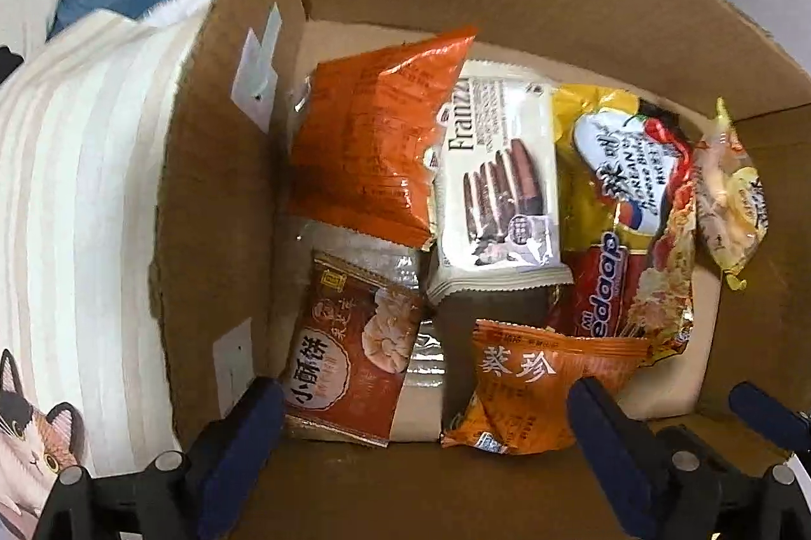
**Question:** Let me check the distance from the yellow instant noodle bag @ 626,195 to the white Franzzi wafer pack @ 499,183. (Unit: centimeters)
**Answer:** 6.8 centimeters

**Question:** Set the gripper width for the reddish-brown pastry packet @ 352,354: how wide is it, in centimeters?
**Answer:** 5.8 centimeters

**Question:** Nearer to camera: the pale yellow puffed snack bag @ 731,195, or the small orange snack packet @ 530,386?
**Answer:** The small orange snack packet

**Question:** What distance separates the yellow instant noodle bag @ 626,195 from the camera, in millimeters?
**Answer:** 176 millimeters

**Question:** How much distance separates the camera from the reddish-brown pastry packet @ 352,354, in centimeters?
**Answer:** 18.5 centimeters

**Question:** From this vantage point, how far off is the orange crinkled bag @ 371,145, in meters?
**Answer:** 0.138 meters

